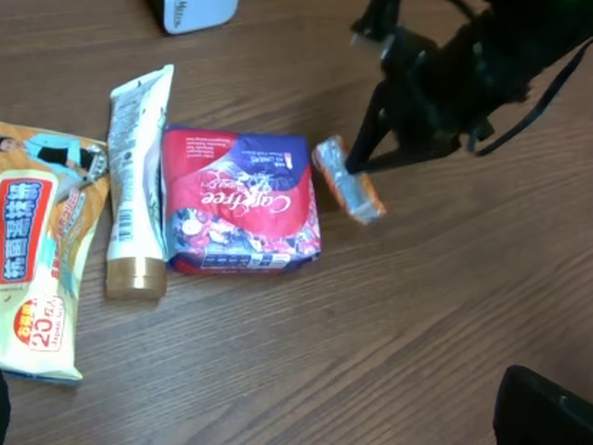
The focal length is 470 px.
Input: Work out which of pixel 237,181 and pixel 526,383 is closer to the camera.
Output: Pixel 526,383 is closer to the camera.
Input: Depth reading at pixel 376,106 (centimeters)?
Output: Pixel 376,106 sits about 38.0 cm away.
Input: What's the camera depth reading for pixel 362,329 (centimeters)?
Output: Close to 45.3 cm.
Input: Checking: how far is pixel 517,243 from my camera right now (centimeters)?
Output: Maybe 56.7 cm.
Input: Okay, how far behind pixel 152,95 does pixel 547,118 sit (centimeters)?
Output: By about 27.2 cm.
